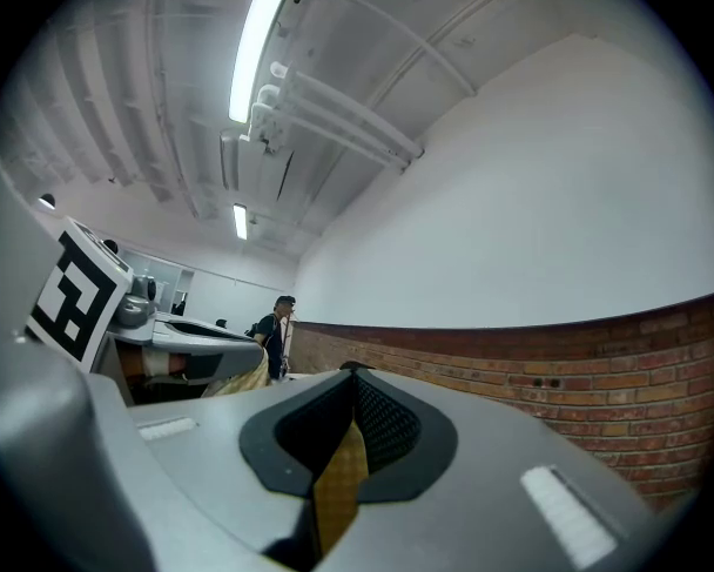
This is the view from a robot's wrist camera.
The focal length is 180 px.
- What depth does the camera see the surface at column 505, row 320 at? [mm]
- Estimated at 575 millimeters.
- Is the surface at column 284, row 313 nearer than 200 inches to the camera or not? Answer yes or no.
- Yes.
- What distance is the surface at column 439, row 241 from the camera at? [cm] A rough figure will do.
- Roughly 95 centimeters.
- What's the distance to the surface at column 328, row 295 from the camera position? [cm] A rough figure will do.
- About 225 centimeters from the camera.
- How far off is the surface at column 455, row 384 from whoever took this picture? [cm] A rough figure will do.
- Close to 79 centimeters.
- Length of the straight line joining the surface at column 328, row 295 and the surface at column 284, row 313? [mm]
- Somewhere around 596 millimeters.
